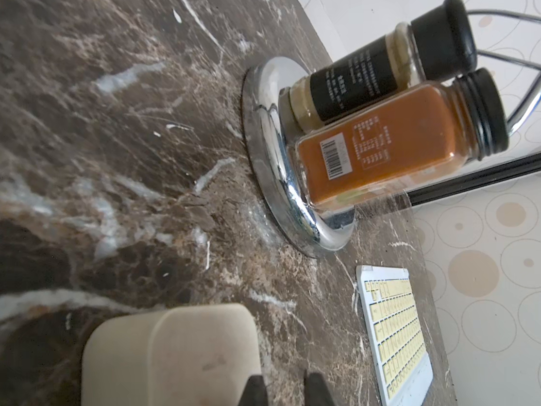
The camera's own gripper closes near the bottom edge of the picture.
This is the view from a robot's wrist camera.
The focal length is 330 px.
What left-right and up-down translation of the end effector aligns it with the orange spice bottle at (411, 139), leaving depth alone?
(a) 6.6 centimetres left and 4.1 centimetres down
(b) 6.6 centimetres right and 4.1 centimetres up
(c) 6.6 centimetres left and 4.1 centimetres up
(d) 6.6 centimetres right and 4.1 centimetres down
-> (b) 6.6 centimetres right and 4.1 centimetres up
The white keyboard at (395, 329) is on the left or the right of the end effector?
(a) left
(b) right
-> (b) right
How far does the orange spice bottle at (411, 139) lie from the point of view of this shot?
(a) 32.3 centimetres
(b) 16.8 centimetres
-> (b) 16.8 centimetres
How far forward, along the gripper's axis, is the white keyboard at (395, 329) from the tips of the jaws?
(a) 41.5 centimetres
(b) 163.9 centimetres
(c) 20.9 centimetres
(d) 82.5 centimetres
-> (c) 20.9 centimetres
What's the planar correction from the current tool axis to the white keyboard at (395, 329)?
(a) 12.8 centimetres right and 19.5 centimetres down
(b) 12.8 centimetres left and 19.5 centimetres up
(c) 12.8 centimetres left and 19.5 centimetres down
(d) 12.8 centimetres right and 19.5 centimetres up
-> (a) 12.8 centimetres right and 19.5 centimetres down
